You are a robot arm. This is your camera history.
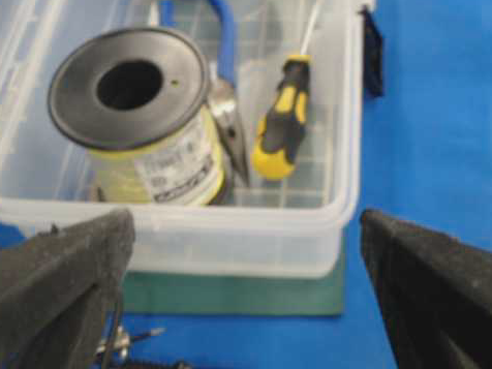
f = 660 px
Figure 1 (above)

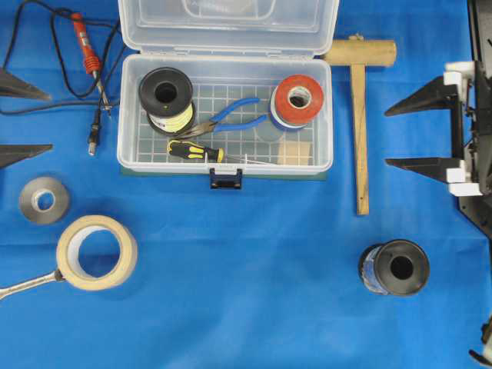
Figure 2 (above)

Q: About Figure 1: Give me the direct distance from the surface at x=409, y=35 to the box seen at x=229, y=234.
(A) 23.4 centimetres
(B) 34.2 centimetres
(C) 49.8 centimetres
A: (A) 23.4 centimetres
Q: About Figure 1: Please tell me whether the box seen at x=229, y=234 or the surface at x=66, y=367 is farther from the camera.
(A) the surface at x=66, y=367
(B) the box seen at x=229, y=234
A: (B) the box seen at x=229, y=234
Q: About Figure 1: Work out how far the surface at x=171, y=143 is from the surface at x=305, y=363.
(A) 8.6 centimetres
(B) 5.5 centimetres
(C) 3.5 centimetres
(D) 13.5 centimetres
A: (D) 13.5 centimetres
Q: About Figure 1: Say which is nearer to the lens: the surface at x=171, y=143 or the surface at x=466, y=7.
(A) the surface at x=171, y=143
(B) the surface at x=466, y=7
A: (A) the surface at x=171, y=143
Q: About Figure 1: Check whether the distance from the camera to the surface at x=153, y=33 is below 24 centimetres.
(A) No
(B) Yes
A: (A) No
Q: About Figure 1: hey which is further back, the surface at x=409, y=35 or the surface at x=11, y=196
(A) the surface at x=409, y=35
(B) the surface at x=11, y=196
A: (A) the surface at x=409, y=35
